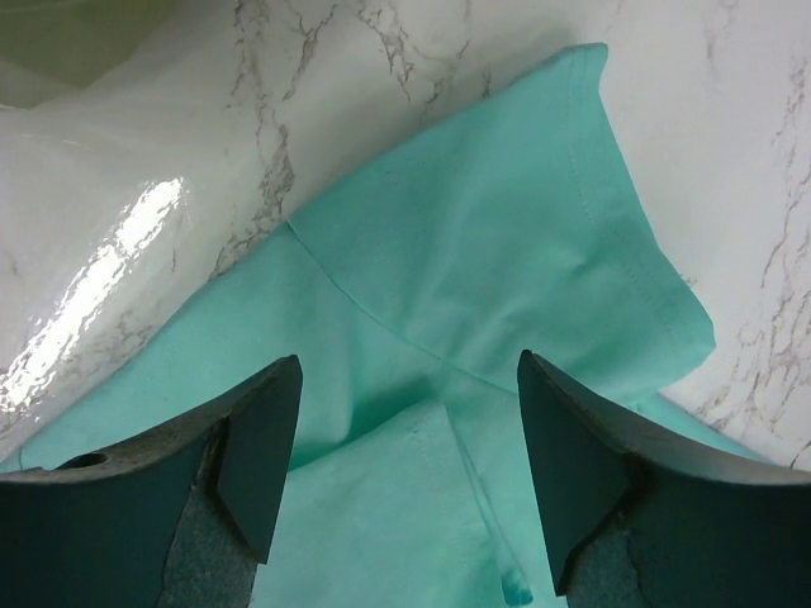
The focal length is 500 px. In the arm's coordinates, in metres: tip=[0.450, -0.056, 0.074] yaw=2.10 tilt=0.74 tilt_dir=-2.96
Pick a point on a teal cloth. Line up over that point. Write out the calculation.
Teal cloth: pixel (491, 240)
Spot straight below the gripper: (368, 328)
Error right in the picture: about 0.055 m
Error up in the picture: about 0.034 m
Picture right, in the arm's axes = (cos(yaw), sin(yaw)) = (cos(2.10), sin(2.10)) = (-0.505, 0.863)
Picture up, in the arm's axes = (-sin(yaw), cos(yaw)) = (-0.863, -0.505)
Move = error right * picture right + error up * picture up = 0.055 * (-0.505, 0.863) + 0.034 * (-0.863, -0.505) = (-0.057, 0.030) m
Goal = tip + move = (0.450, -0.056) + (-0.057, 0.030) = (0.393, -0.026) m
Length of the move = sqrt((-0.057)^2 + 0.030^2) = 0.064 m
Lined up already (within 0.02 m)? 0.064 >= 0.02, so no
